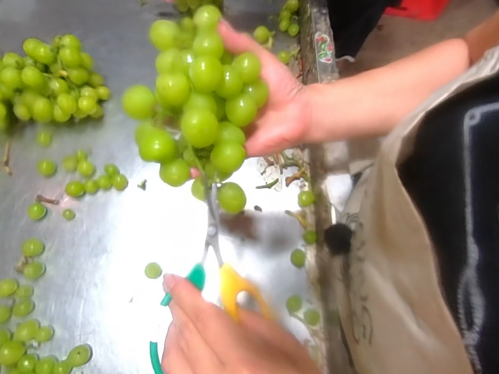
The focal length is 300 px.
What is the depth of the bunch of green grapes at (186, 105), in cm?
23.8
